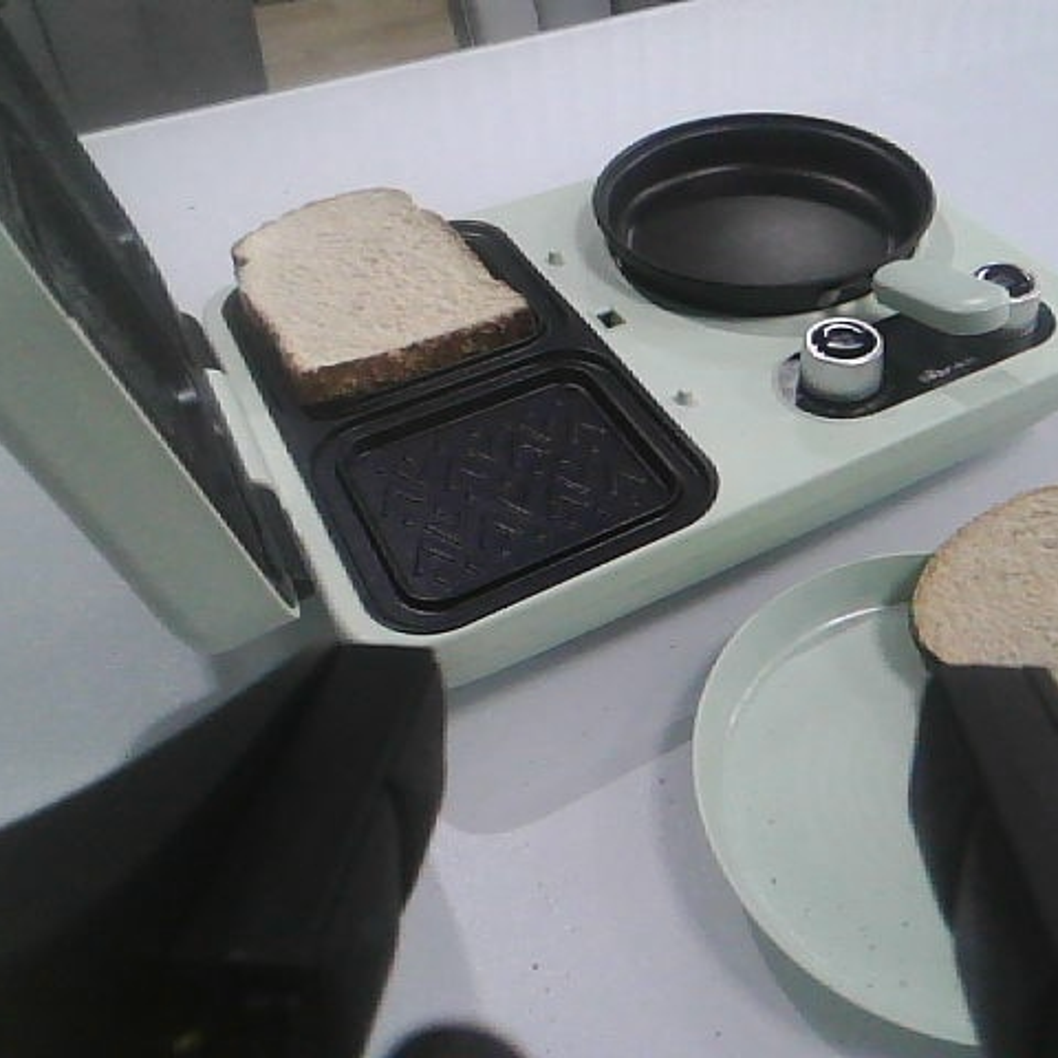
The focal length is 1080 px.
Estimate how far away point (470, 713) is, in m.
0.409
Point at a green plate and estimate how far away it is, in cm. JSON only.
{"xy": [807, 710], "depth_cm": 39.9}
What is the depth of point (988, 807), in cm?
9.0
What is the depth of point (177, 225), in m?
0.675
